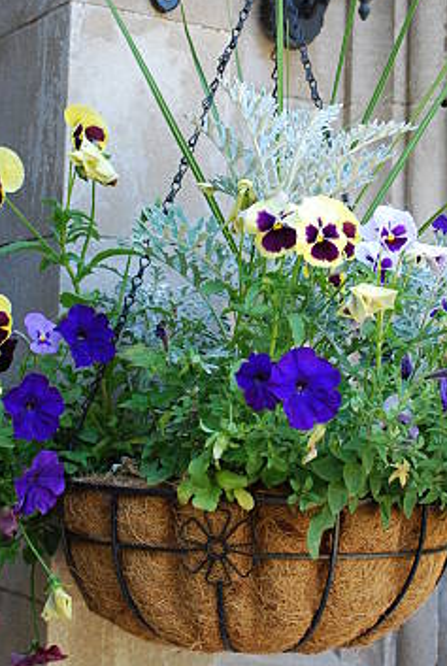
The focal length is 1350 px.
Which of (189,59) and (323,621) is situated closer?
(323,621)

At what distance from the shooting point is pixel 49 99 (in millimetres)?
2049

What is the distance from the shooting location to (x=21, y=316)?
211 cm

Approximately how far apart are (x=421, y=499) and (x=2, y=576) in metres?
0.81

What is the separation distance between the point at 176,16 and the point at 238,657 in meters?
1.19

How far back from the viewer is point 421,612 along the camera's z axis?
270cm

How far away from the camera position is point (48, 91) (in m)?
2.06

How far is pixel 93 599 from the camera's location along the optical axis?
1772 millimetres

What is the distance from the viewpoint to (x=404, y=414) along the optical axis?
151 cm

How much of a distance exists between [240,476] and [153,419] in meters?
0.21

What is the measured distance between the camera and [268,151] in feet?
5.38

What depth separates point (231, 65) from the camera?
90.9 inches

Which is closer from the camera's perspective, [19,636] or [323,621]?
[323,621]

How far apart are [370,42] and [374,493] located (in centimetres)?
144

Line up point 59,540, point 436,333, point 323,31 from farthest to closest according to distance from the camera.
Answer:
point 323,31 → point 59,540 → point 436,333

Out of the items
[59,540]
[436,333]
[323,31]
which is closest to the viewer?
[436,333]

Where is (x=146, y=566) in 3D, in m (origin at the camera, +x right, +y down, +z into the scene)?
(-0.09, 0.28, 1.64)

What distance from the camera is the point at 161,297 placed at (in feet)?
5.79

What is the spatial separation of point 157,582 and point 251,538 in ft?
0.46

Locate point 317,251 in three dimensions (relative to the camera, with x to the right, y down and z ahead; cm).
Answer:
(10, -9, 147)

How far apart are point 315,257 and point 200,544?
37 cm

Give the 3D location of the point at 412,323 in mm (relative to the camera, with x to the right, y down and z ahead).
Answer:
(226, -11, 1619)

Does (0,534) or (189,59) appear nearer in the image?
(0,534)
